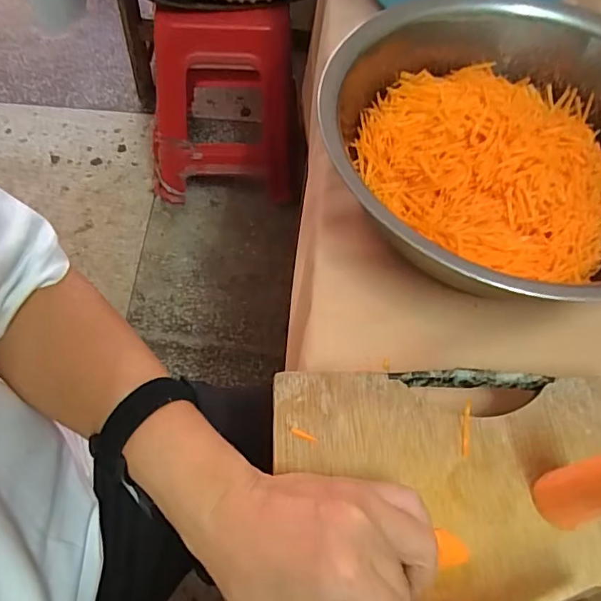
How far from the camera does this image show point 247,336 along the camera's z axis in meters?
1.22

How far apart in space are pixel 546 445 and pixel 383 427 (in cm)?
11.4

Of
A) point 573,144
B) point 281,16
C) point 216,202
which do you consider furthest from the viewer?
point 216,202

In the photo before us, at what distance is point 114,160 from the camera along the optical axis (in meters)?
1.46

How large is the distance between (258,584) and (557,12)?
2.055ft

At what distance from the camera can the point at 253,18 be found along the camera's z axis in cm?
106.2

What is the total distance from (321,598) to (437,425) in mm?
160

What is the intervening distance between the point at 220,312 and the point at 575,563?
1.00m

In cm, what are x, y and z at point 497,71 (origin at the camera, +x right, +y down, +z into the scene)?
(21.9, -25.8, 59.4)

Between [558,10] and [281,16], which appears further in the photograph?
[281,16]

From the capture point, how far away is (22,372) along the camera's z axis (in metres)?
0.34

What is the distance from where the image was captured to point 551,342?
49.0 cm

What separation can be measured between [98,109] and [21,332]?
1.42 m

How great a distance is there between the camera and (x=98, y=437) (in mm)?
329

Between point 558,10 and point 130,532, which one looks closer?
point 130,532

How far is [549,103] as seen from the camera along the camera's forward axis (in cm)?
58.7

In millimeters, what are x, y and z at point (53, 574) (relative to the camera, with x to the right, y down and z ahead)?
(-189, 209, 368)

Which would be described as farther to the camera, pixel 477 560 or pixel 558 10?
pixel 558 10

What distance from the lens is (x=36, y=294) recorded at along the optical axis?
0.35 metres

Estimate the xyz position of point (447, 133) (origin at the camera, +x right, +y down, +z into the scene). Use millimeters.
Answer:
(147, -170, 532)

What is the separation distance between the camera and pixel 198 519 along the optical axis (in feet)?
0.96

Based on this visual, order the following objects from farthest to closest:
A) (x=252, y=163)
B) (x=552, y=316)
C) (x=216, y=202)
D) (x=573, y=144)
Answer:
(x=216, y=202)
(x=252, y=163)
(x=573, y=144)
(x=552, y=316)

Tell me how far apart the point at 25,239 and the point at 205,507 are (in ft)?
0.73
